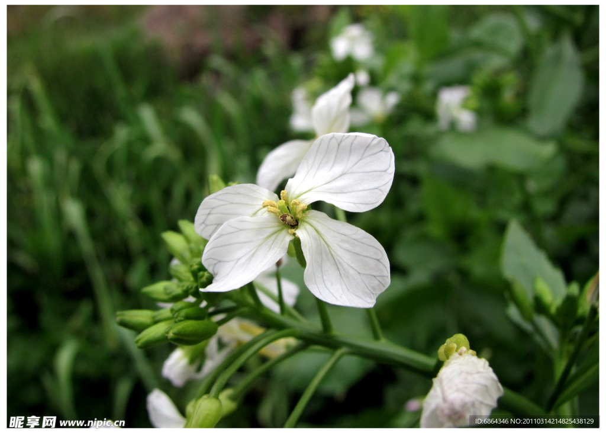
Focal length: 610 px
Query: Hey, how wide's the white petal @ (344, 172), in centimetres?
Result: 1.0 cm
